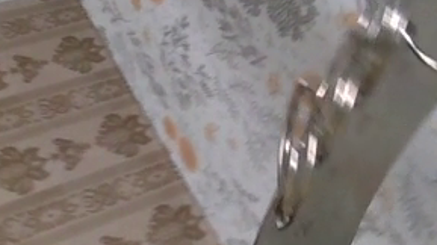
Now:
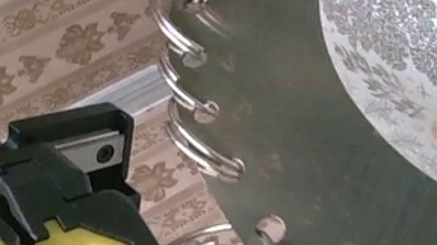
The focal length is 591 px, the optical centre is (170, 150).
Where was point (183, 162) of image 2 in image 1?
[17, 67]
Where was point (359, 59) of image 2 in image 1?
out of view
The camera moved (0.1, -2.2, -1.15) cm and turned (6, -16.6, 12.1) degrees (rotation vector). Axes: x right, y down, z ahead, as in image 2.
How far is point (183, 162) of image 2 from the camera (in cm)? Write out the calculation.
Same point in image 1: (17, 67)
Lens distortion: small
Without the rotation = (17, 67) rotated by (-6, 16.6, -12.1) degrees = (184, 146)
Parallax in y = 146 - 162 = -16 px
Pixels from centre = 146 - 150 = -4 px
Depth = (focal length * move down - pixels from centre * move ahead) / parallax = (591 * (-2.2) - (-4) * (-1.15)) / (-16) = (-1300.2 - 4.6) / (-16) = -1304.8 / (-16) = 81.5 cm
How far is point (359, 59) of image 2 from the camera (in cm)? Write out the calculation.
Same point in image 1: out of view, so can't triangulate
Depth: about 48.5 cm
